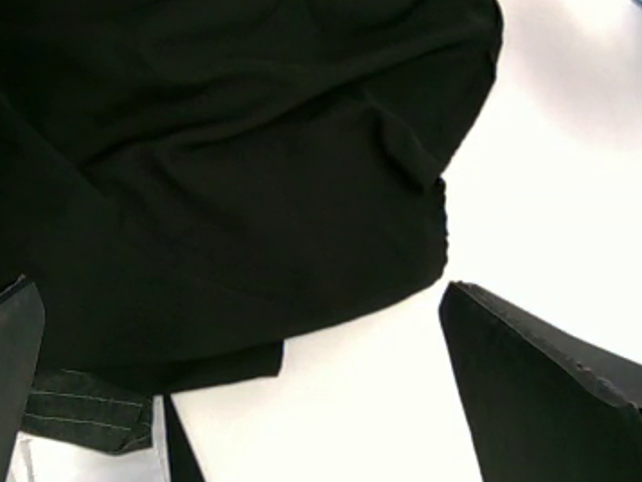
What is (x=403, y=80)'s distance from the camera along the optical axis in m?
0.441

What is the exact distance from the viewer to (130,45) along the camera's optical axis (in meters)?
0.348

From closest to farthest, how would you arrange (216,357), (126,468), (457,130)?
(126,468)
(216,357)
(457,130)

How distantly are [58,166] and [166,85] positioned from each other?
7.1 cm

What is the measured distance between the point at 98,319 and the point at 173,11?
0.552 ft

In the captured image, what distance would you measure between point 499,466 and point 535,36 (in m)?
0.435

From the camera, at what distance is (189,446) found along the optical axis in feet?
1.089

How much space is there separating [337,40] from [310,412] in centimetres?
22.1

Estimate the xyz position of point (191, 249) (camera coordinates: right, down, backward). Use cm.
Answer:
(-6.5, 0.4, -34.8)

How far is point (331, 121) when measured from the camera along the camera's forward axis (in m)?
0.407

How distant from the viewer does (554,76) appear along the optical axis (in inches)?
19.32

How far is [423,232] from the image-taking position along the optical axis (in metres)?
0.404

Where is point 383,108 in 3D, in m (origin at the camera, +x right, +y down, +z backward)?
(0.037, -0.079, -0.421)

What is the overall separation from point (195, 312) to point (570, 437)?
255 mm

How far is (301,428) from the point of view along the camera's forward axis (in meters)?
0.353

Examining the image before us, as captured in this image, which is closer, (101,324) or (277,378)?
(101,324)

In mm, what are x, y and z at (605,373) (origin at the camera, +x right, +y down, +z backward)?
(38, 18, -99)

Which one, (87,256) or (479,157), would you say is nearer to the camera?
(87,256)

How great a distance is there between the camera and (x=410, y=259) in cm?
39.4

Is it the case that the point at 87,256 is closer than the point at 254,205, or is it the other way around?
the point at 87,256

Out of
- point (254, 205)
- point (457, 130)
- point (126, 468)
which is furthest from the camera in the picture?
point (457, 130)

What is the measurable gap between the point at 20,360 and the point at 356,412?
0.251 metres

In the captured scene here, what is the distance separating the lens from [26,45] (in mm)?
327
